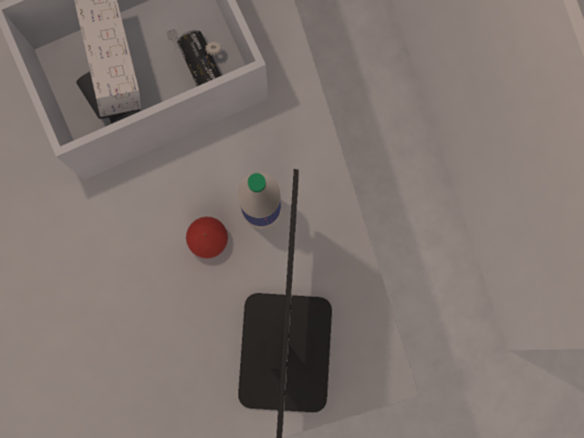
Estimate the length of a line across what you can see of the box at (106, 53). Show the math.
True size ≈ 7.4 cm
Opposite edges: (88, 58), (129, 49)
Size in pixels = √((129 − 88)² + (58 − 49)²) = 42 px
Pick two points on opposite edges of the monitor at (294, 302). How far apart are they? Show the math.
True size ≈ 16.4 cm
Opposite edges: (246, 300), (331, 305)
Size in pixels = √((331 − 246)² + (305 − 300)²) = 85 px
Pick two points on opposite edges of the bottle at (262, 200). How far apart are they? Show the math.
True size ≈ 7.2 cm
Opposite edges: (239, 200), (280, 200)
Size in pixels = 280 − 239 = 41 px
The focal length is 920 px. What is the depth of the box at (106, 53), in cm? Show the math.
Depth = focal length × true size / size in pixels = 920 × 7.4 / 42 = 162.1 cm
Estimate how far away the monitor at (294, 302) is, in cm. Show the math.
Depth = focal length × true size / size in pixels = 920 × 16.4 / 85 = 177.5 cm
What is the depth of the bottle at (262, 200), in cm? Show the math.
Depth = focal length × true size / size in pixels = 920 × 7.2 / 41 = 161.6 cm
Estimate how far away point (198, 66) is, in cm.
179.7
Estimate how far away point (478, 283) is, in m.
2.470
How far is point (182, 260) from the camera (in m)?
1.797
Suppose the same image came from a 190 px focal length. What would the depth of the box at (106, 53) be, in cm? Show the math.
Depth = focal length × true size / size in pixels = 190 × 7.4 / 42 = 33.5 cm
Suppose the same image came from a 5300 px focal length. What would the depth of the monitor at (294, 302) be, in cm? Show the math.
Depth = focal length × true size / size in pixels = 5300 × 16.4 / 85 = 1022.6 cm
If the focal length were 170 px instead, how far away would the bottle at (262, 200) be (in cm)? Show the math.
Depth = focal length × true size / size in pixels = 170 × 7.2 / 41 = 29.9 cm
